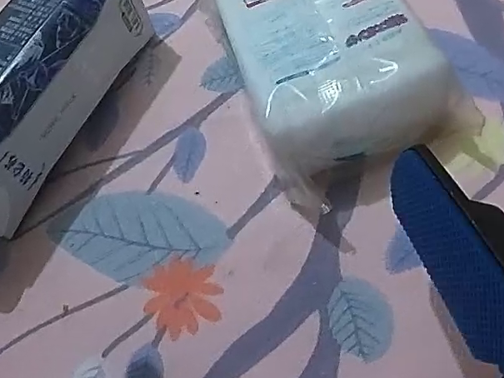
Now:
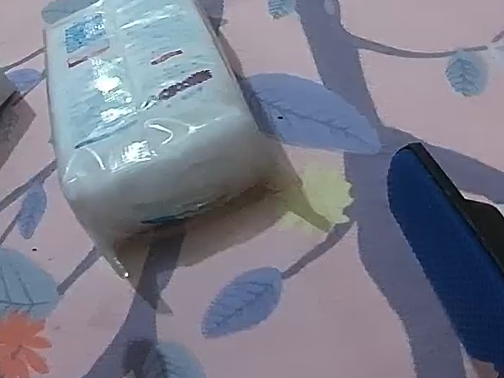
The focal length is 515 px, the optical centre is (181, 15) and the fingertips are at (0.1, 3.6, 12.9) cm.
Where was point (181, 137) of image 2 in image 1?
[386, 75]
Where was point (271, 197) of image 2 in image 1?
[442, 140]
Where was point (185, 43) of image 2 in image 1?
out of view
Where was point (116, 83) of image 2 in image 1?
[307, 24]
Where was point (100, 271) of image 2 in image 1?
[275, 212]
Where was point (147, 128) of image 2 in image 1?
[351, 66]
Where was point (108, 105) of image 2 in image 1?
[304, 44]
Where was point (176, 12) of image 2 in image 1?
out of view
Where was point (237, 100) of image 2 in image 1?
[431, 44]
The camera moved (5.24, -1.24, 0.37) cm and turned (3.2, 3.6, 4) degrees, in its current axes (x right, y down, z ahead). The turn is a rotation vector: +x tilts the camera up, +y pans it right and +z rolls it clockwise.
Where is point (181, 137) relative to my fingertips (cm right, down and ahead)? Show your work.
Match in image 1: (386, 75)
Lens distortion: too large to triangulate
Depth ≈ 13.9 cm
Right of the camera = (x - centre x) * depth / focal length = (181 - 181) * 13.9 / 515 = 0.0 cm
Down from the camera = (y - centre y) * depth / focal length = (137 - 15) * 13.9 / 515 = 3.3 cm
Offset = (right, down, depth) - fingertips = (0.0, 3.3, 13.9) - (0.1, 3.6, 12.9) = (-0.1, -0.3, 1.0) cm
Between the fingers? maybe
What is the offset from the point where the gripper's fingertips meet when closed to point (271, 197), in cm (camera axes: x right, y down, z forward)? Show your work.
Match in image 1: (442, 140)
Lens distortion: too large to triangulate
Depth ≈ 15.2 cm
Right of the camera ≈ 2.8 cm
Down from the camera ≈ 5.7 cm
Offset = (right, down, depth) - fingertips = (2.8, 5.7, 15.2) - (0.1, 3.6, 12.9) = (2.7, 2.1, 2.3) cm
Between the fingers? no
